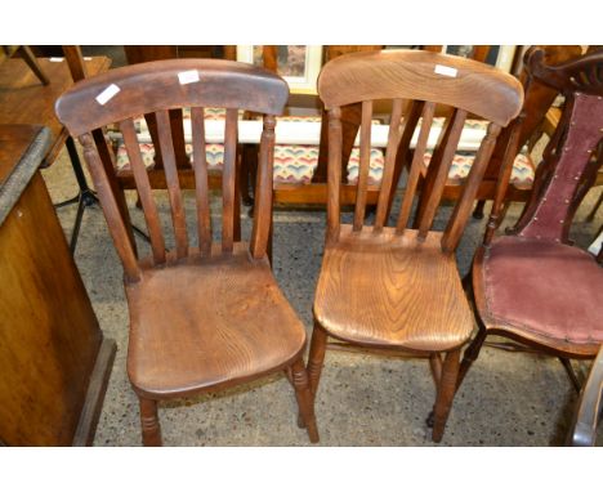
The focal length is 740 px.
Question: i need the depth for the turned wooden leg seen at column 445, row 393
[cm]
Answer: About 166.3 centimetres

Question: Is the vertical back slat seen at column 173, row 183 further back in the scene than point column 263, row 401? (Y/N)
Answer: N

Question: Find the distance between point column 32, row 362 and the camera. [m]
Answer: About 1.503 metres

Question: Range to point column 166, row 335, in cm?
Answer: About 148.7 centimetres

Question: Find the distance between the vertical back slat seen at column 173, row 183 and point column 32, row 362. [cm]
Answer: About 46.5 centimetres

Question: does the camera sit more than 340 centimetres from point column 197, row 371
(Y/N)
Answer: N

